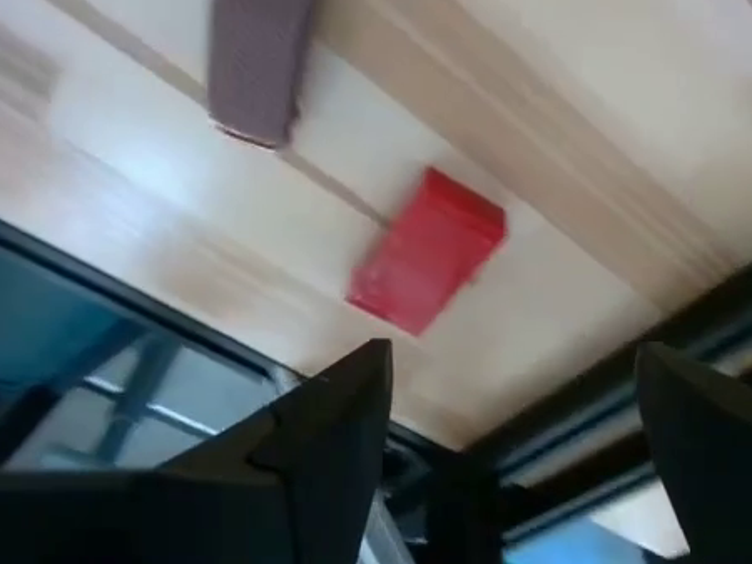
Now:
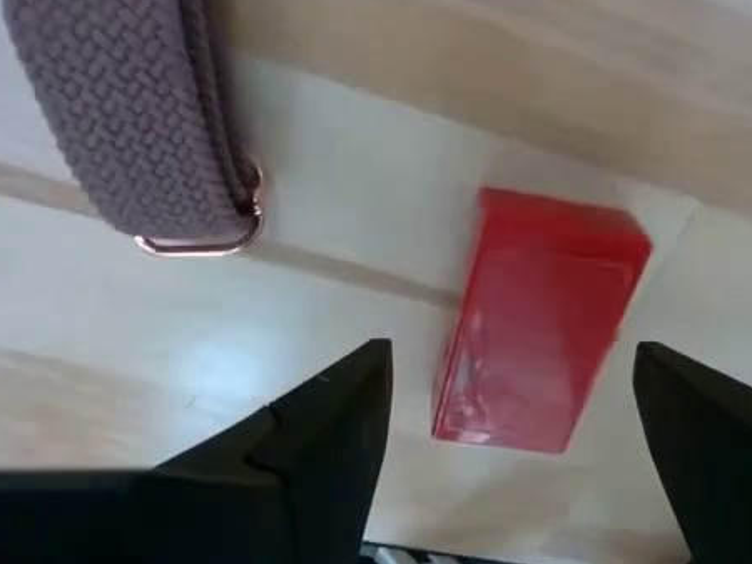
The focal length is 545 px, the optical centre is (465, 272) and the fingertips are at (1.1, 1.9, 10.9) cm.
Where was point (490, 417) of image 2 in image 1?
[385, 299]
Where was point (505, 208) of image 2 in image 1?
[436, 184]
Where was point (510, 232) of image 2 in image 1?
[432, 199]
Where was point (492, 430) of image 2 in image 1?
[383, 304]
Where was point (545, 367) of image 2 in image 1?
[428, 282]
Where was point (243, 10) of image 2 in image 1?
[328, 19]
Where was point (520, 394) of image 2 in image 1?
[407, 292]
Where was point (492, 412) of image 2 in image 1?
[387, 297]
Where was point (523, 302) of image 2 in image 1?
[426, 239]
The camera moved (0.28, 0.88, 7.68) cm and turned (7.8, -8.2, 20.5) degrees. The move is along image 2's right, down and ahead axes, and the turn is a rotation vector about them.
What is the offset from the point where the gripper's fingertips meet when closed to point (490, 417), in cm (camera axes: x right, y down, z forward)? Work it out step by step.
Same point in image 1: (385, 299)
Lens distortion: small
Corrected for the turn = (385, 299) rotated by (-7.8, 8.2, -20.5) degrees = (489, 385)
Parallax in y = 385 - 417 = -32 px
Pixels from centre = 385 - 272 = 113 px
Depth = (focal length * move down - pixels from centre * move ahead) / parallax = (545 * 0.88 - 113 * 7.68) / (-32) = (479.6 - 867.84) / (-32) = -388.24 / (-32) = 12.1 cm
Right of the camera = (x - centre x) * depth / focal length = (490 - 465) * 12.1 / 545 = 0.6 cm
Down from the camera = (y - centre y) * depth / focal length = (417 - 272) * 12.1 / 545 = 3.2 cm
Offset = (right, down, depth) - fingertips = (0.6, 3.2, 12.1) - (1.1, 1.9, 10.9) = (-0.5, 1.3, 1.2) cm
If I closed now, would that point be between the fingertips? maybe
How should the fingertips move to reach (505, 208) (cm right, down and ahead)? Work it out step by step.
Same point in image 1: (436, 184)
Lens distortion: small
Corrected for the turn = (436, 184) rotated by (-7.8, 8.2, -20.5) degrees = (497, 259)
Parallax in y = 259 - 208 = 51 px
Pixels from centre = 259 - 272 = -13 px
Depth = (focal length * move down - pixels from centre * move ahead) / parallax = (545 * 0.88 - (-13) * 7.68) / 51 = (479.6 - (-99.84)) / 51 = 579.44 / 51 = 11.4 cm
Right of the camera = (x - centre x) * depth / focal length = (505 - 465) * 11.4 / 545 = 0.8 cm
Down from the camera = (y - centre y) * depth / focal length = (208 - 272) * 11.4 / 545 = -1.3 cm
Offset = (right, down, depth) - fingertips = (0.8, -1.3, 11.4) - (1.1, 1.9, 10.9) = (-0.3, -3.2, 0.5) cm
If I closed now, would that point be between the fingertips? no
